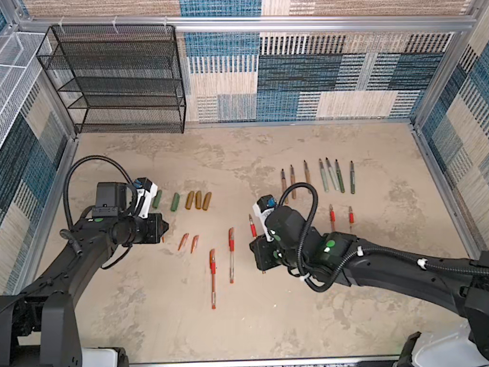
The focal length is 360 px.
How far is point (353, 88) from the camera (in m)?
1.174
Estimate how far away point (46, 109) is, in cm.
112.7
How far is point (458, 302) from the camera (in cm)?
46.3
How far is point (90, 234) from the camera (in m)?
0.610
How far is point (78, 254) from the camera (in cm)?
55.0
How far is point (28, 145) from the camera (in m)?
1.017
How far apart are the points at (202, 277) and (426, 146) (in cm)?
85.8
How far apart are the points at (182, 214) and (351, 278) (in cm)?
54.8
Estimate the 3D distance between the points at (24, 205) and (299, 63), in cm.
88.4
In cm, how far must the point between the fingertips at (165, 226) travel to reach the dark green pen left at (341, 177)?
53.6
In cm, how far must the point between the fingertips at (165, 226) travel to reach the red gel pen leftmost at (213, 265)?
15.5
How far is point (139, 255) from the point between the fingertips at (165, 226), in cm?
12.1
